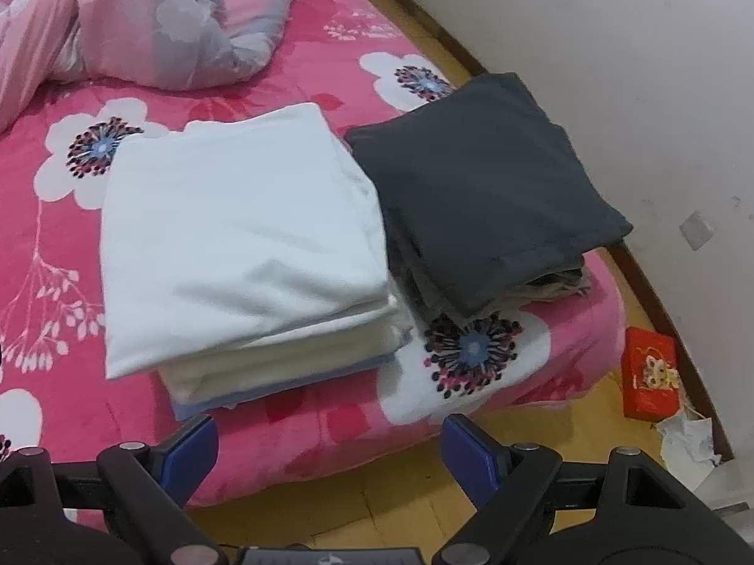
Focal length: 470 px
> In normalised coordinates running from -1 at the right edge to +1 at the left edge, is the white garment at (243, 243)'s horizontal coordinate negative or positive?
positive
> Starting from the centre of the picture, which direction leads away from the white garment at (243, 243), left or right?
right
